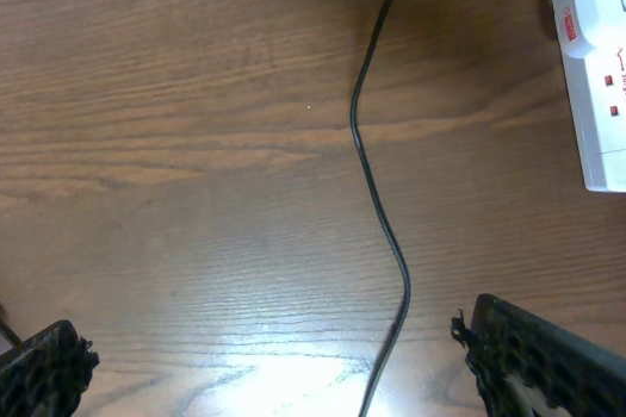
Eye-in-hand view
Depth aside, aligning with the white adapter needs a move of 219 mm to the right and 79 mm up.
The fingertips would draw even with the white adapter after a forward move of 208 mm.
